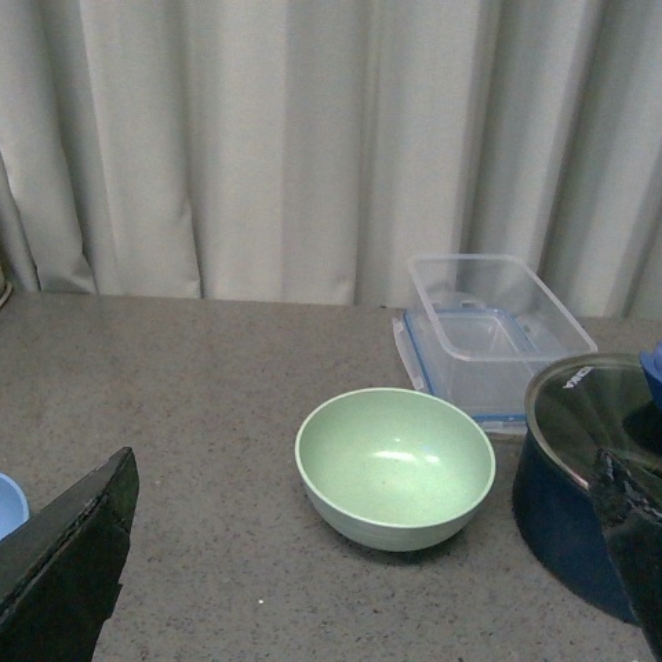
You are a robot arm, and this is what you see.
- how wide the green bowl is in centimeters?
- The green bowl: about 13.0 centimeters.
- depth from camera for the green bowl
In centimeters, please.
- About 43.0 centimeters from the camera.
